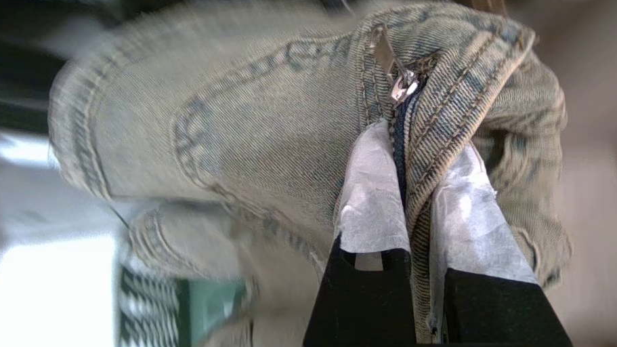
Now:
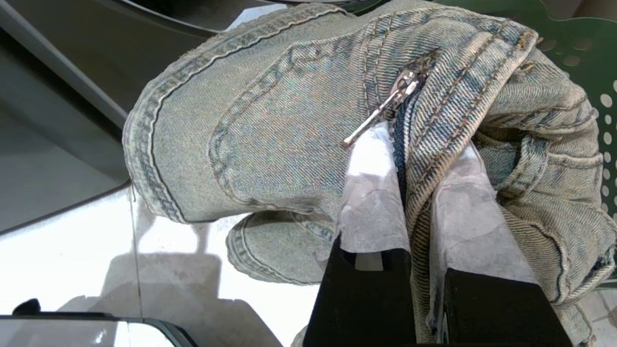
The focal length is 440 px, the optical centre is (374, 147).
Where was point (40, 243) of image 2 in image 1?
out of view
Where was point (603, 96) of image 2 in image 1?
hidden
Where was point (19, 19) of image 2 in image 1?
out of view
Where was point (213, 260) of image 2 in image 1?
out of view
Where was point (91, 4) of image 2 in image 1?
out of view
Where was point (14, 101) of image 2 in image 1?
out of view
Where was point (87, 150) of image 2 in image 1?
out of view
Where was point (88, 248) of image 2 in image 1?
out of view
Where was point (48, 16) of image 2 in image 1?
out of view
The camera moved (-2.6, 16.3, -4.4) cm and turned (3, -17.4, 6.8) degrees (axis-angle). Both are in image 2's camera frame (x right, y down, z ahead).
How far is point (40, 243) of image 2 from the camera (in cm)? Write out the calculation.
Same point in image 1: out of view, so can't triangulate
Estimated depth ≈ 67.6 cm
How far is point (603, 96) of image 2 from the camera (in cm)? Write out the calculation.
Same point in image 1: hidden, so can't triangulate
Estimated depth ≈ 54.2 cm
